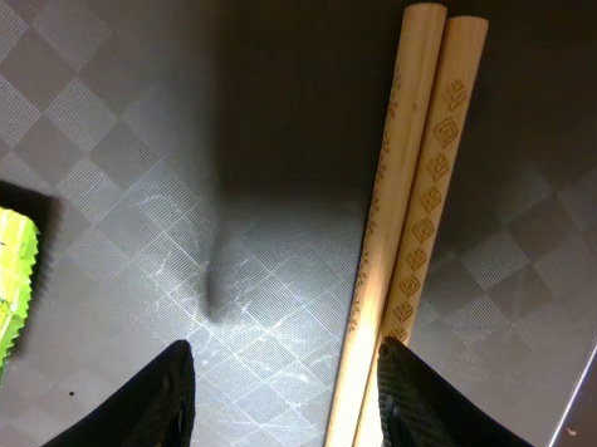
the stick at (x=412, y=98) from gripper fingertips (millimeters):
68
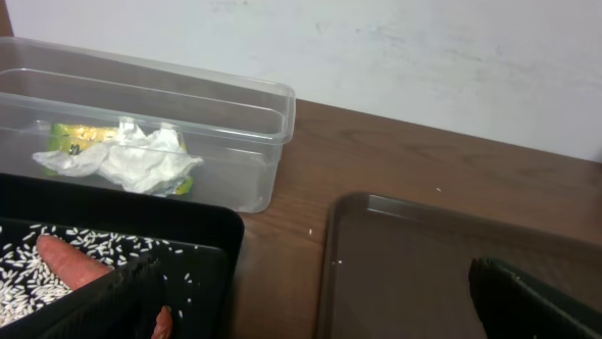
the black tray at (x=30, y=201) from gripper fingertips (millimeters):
296
